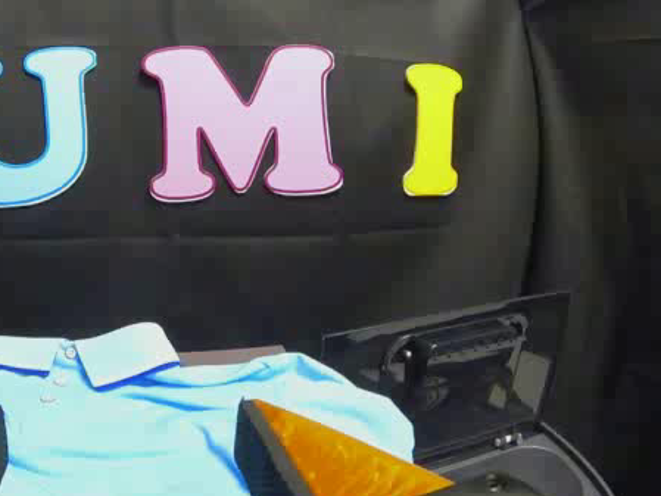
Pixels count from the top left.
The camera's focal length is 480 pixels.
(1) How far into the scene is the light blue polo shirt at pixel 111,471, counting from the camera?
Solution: 0.202 m
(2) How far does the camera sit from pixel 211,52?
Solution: 0.774 m
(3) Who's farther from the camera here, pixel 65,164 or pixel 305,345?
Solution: Pixel 305,345
